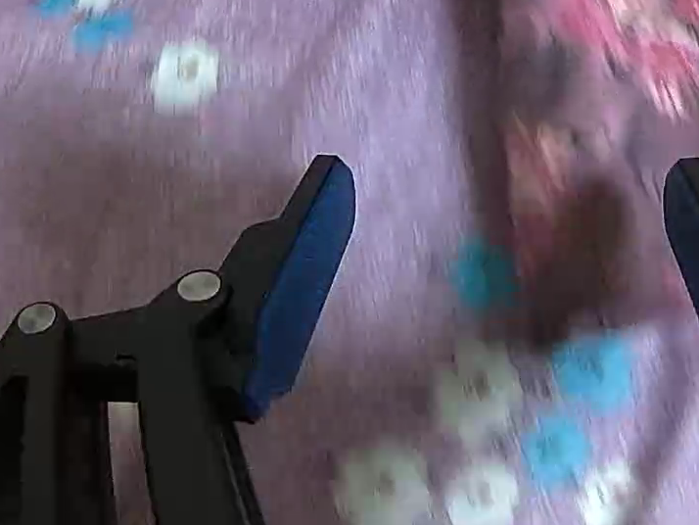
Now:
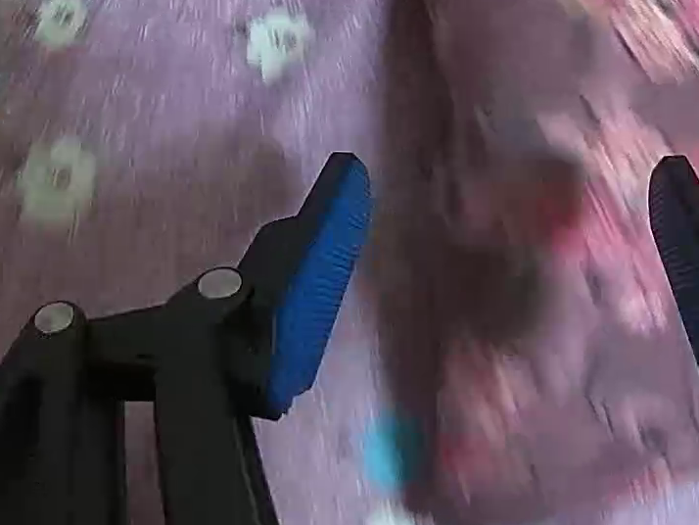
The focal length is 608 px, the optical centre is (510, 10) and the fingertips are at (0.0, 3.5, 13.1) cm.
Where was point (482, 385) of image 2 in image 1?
[533, 163]
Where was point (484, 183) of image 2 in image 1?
out of view
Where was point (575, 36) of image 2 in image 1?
out of view
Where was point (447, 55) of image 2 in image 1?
out of view
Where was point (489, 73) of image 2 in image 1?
out of view
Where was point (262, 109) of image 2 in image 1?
[355, 5]
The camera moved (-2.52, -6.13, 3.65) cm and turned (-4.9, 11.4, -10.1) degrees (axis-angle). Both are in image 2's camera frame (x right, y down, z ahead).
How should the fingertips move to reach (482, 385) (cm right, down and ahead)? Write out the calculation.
In image 1: (533, 163)
Lens distortion: too large to triangulate
Estimated depth ≈ 12.3 cm
Right of the camera ≈ -0.7 cm
Down from the camera ≈ 8.8 cm
From the fingertips = (right, down, depth) − fingertips = (-0.7, 8.8, 12.3) − (0.0, 3.5, 13.1) = (-0.7, 5.3, -0.8) cm
Would closing now pinch that exact spot? no
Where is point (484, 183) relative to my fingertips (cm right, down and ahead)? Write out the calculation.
In image 1: out of view, so can't triangulate
Estimated depth ≈ 13.8 cm
Right of the camera = (x − centre x) × depth ÷ focal length = (484 − 510) × 13.8 ÷ 608 = -0.6 cm
Down from the camera = (y − centre y) × depth ÷ focal length = (183 − 10) × 13.8 ÷ 608 = 3.9 cm
From the fingertips = (right, down, depth) − fingertips = (-0.6, 3.9, 13.8) − (0.0, 3.5, 13.1) = (-0.6, 0.4, 0.7) cm
Would closing now pinch that exact spot? maybe
